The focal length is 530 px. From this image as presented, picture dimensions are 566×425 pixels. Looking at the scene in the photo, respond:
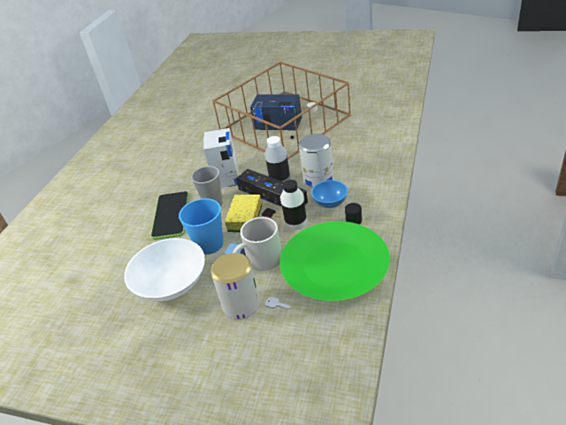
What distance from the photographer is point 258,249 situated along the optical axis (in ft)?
3.459

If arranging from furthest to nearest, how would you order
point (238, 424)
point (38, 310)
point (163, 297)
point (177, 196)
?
point (177, 196) > point (38, 310) > point (163, 297) > point (238, 424)

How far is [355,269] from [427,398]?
0.960 metres

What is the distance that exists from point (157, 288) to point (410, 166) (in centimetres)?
65.9

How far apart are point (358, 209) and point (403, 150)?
0.293 m

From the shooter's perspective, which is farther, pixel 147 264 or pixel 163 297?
pixel 147 264

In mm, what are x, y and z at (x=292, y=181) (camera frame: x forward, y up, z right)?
(1128, 64, 20)

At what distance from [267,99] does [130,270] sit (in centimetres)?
64.8

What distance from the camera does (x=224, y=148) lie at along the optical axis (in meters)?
1.256

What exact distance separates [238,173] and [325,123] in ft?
1.031

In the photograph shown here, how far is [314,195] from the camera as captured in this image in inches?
48.24

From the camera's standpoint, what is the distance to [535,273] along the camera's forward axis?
213.8 cm

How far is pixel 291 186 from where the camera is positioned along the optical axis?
111.7 centimetres

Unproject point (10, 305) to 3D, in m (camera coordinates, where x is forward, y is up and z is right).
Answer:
(1.116, -0.193, -0.571)

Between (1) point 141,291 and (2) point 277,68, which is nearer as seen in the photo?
(1) point 141,291

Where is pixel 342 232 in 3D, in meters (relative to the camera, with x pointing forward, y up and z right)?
(1.133, -0.042, 0.127)

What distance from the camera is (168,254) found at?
1.136 m

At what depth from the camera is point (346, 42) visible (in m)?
1.890

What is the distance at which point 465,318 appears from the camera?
79.47 inches

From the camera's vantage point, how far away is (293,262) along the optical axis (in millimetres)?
1086

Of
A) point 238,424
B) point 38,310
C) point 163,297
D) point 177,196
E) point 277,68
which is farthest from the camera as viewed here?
point 277,68

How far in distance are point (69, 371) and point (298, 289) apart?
443 millimetres
